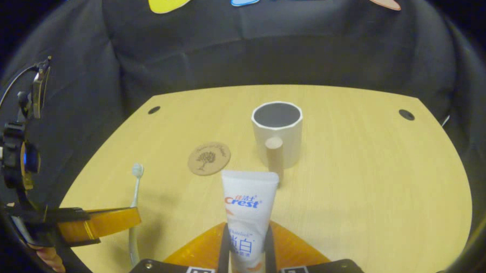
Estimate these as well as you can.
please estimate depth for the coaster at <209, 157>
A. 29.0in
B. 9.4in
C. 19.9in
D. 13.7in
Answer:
D
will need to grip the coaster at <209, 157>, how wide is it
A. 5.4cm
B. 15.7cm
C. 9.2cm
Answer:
C
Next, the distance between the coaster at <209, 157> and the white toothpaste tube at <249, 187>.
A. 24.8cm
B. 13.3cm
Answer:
A
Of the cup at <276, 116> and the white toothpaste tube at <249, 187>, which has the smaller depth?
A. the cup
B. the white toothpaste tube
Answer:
B
